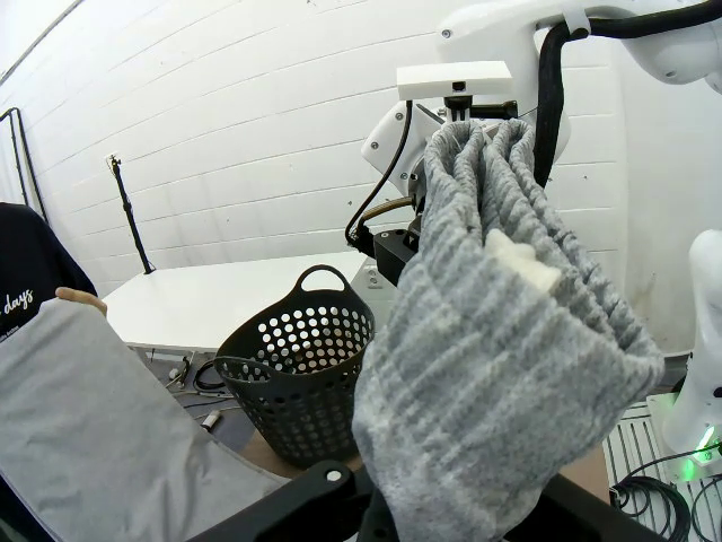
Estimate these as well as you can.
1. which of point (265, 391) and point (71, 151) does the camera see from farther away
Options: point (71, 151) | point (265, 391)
point (71, 151)
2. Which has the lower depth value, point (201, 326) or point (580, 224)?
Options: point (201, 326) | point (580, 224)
point (201, 326)
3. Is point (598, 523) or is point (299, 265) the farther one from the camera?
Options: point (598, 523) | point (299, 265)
point (299, 265)
